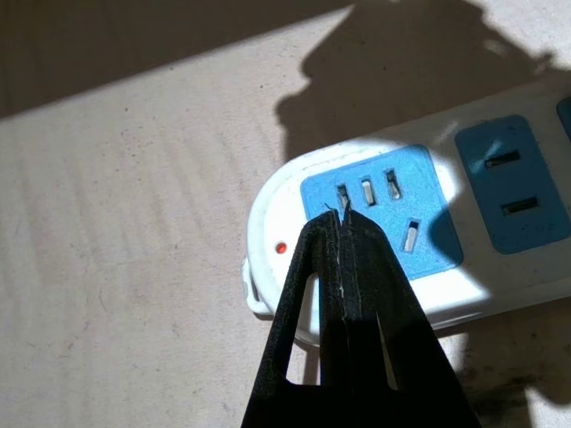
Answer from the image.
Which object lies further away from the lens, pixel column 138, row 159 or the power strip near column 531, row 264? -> Pixel column 138, row 159.
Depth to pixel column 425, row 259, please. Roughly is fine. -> ~12 cm.
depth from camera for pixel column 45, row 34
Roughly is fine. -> ~23 cm.
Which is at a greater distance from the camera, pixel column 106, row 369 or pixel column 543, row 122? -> Pixel column 106, row 369.
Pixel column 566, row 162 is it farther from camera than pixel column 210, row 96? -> No.
